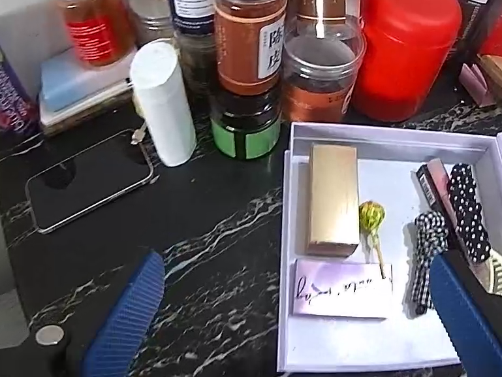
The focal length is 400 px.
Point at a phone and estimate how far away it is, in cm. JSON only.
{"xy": [85, 179], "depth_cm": 38.3}
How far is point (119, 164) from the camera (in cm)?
39.5
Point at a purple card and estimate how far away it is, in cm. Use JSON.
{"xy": [339, 289], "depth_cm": 33.2}
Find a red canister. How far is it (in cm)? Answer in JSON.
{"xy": [405, 44], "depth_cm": 35.4}
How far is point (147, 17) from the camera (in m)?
0.377
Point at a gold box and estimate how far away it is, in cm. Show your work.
Location: (332, 201)
Edges: (332, 257), (335, 144)
Size in the image = √((335 − 332)² + (257 − 144)²) = 113 px
True size ≈ 10.6 cm
Distance = focal length × true size ÷ size in the image = 400 × 10.6 ÷ 113 = 37.5 cm
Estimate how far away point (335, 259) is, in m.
0.360
